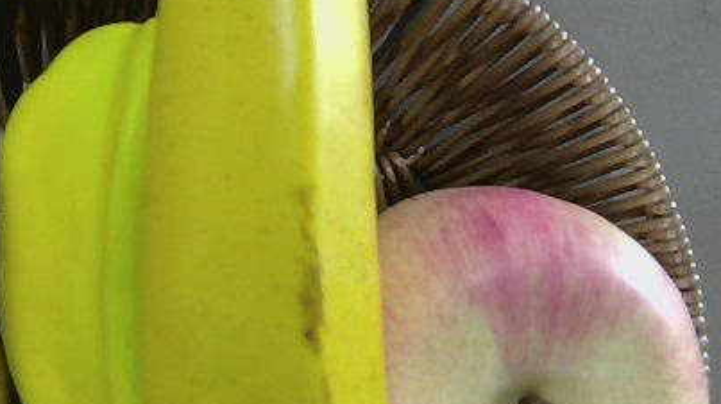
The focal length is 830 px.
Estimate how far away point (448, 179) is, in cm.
22.9
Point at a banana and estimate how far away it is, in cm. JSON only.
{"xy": [262, 335], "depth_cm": 12.6}
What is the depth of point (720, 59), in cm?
26.1
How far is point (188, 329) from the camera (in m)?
0.13
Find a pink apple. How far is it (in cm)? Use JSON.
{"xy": [548, 388], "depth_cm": 15.9}
